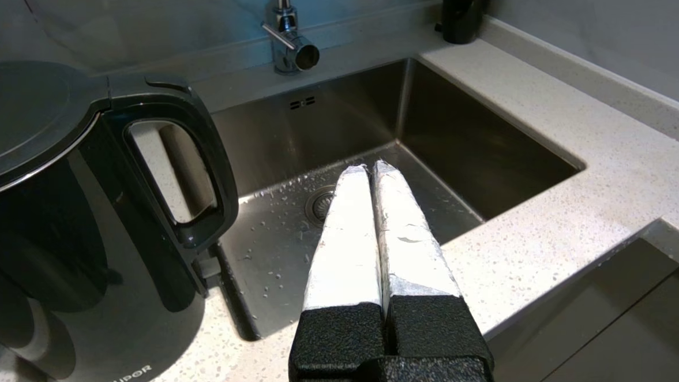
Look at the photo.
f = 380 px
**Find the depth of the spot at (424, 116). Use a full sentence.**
The distance from the camera to the spot at (424, 116) is 0.790 m.

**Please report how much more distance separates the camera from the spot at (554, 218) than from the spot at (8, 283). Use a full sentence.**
Along the optical axis, the spot at (554, 218) lies beyond the spot at (8, 283) by 0.256 m.

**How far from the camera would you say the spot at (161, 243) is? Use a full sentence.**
Measured from the camera, the spot at (161, 243) is 0.282 m away.

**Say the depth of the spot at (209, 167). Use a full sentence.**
From the lens, the spot at (209, 167) is about 0.279 m away.

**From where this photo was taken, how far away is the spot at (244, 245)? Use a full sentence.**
The distance between the lens and the spot at (244, 245) is 0.683 m.

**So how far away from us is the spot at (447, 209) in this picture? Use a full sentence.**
The photo places the spot at (447, 209) at a depth of 0.762 m.

